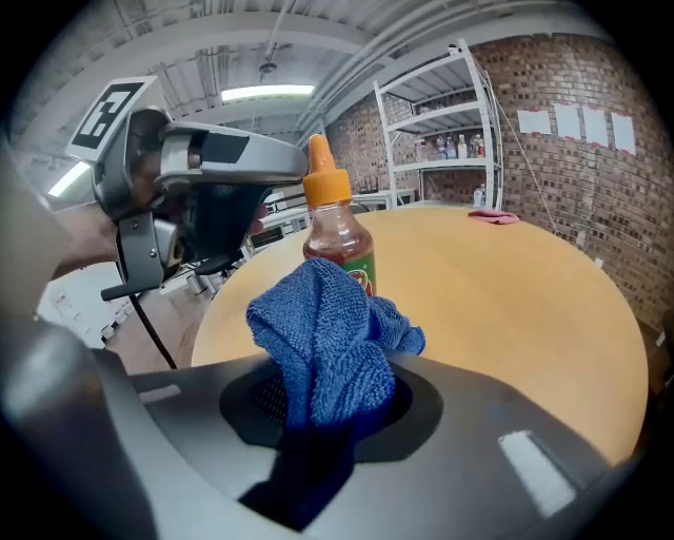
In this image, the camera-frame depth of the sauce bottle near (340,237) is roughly 4.0 inches.
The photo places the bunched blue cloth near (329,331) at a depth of 2.7 inches.
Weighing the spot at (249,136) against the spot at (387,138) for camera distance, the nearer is the spot at (249,136).
